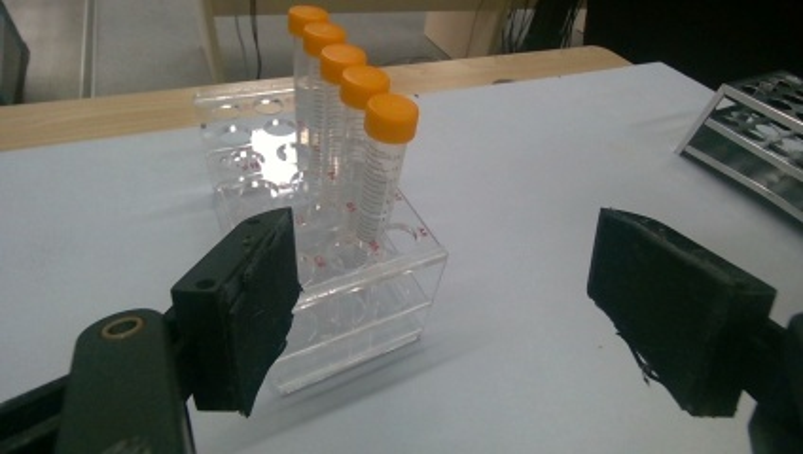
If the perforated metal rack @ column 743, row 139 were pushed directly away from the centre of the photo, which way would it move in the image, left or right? Right
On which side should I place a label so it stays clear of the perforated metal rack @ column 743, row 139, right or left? Left
